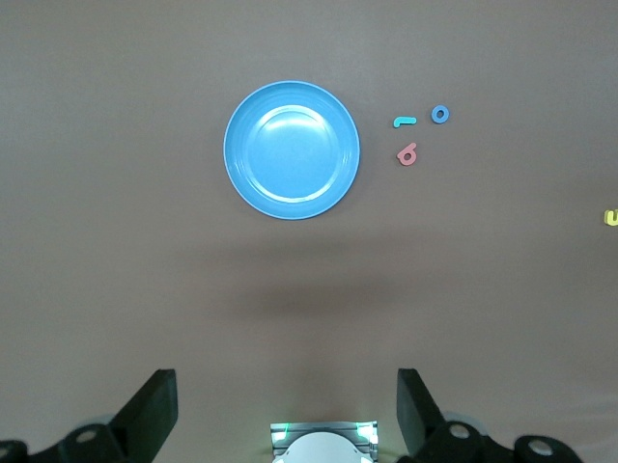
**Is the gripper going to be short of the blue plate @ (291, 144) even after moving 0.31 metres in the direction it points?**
yep

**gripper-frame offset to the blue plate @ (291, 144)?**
left: 0.022 metres, up: 0.163 metres and forward: 0.410 metres

